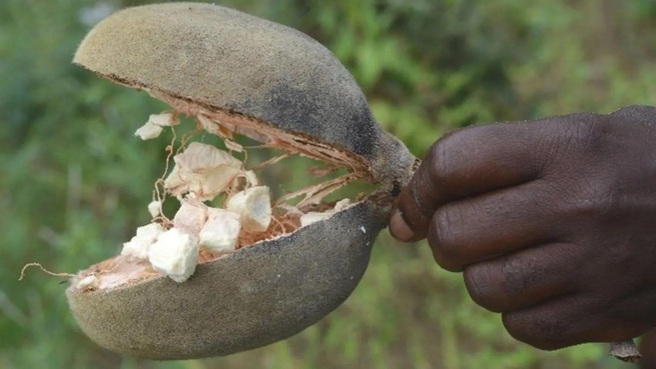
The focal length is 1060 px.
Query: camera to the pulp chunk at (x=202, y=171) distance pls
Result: 39.1 centimetres
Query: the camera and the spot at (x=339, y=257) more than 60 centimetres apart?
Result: no
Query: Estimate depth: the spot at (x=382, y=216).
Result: 37.9 centimetres
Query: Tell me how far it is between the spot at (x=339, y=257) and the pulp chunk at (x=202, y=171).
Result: 6.5 centimetres
